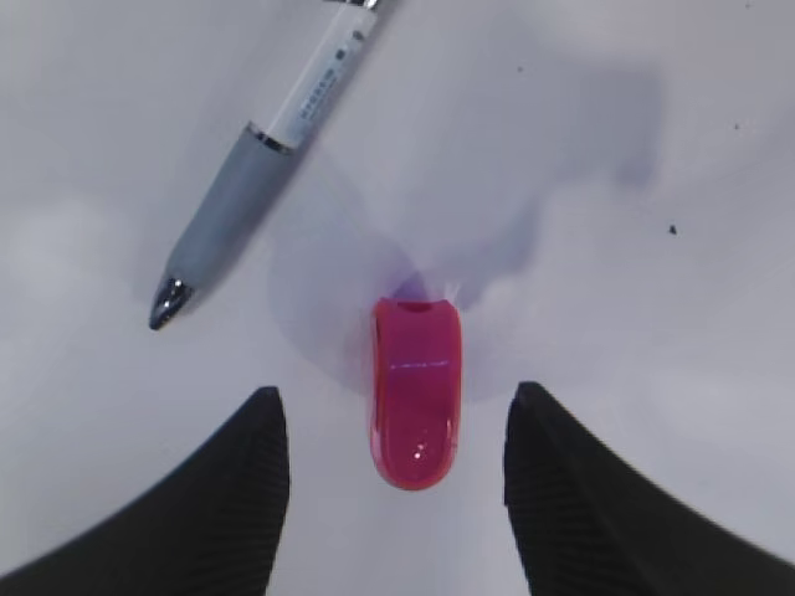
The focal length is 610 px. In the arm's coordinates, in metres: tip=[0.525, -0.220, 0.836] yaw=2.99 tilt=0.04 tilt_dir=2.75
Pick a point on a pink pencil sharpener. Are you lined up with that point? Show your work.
Pink pencil sharpener: at (416, 390)
Going straight down, the gripper lands at: (391, 371)
Error right in the picture ≈ 0.006 m
Error up in the picture ≈ -0.004 m
Picture right, in the arm's axes = (cos(yaw), sin(yaw)) = (cos(2.99), sin(2.99)) = (-0.989, 0.151)
Picture up, in the arm's axes = (-sin(yaw), cos(yaw)) = (-0.151, -0.989)
Move = error right * picture right + error up * picture up = 0.006 * (-0.989, 0.151) + (-0.004) * (-0.151, -0.989) = (-0.005, 0.005) m
Target = tip + move = (0.525, -0.220) + (-0.005, 0.005) = (0.520, -0.215) m
Length of the move = sqrt((-0.005)^2 + 0.005^2) = 0.007 m
Lined up (within 0.02 m)? 0.007 < 0.02, so yes
